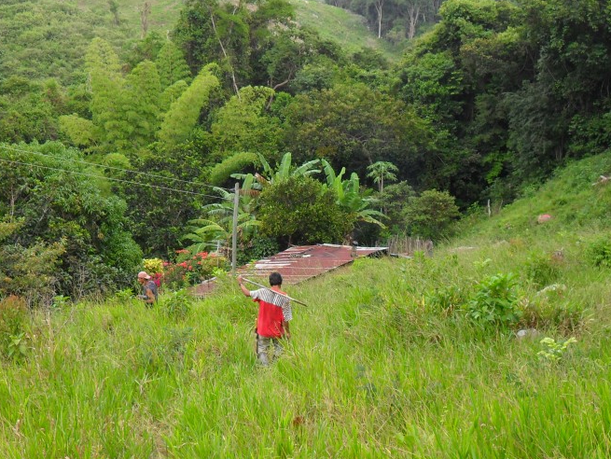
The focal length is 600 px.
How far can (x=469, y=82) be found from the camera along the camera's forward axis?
2819 cm

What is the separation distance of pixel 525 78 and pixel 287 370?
25.2 metres

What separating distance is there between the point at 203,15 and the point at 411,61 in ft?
39.2

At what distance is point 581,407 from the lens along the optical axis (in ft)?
7.20

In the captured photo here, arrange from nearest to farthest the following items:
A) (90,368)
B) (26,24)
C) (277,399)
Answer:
(277,399) → (90,368) → (26,24)

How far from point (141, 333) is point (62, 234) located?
1178cm

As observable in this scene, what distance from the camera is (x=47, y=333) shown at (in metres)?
4.09

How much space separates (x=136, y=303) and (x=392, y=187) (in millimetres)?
17648

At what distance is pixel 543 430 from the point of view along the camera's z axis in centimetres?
208

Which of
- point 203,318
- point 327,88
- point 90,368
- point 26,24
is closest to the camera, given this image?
point 90,368

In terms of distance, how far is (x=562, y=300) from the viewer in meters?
4.66

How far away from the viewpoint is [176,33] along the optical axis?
1342 inches

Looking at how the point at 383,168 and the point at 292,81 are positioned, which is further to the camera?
the point at 292,81

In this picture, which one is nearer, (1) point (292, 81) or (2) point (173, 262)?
(2) point (173, 262)

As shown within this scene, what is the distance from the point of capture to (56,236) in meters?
15.4

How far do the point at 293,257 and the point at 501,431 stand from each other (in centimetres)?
1537

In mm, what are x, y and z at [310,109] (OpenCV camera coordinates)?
(196, -5421, 26915)

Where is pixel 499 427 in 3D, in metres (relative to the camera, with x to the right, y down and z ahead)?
(0.68, 0.70, 2.14)

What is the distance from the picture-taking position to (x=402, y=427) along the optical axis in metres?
2.50

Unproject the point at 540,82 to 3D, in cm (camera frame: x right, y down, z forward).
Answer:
(878, -550, 2255)

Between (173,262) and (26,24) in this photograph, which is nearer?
(173,262)

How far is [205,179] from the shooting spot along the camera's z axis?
25144mm

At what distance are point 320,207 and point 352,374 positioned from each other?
1705 centimetres
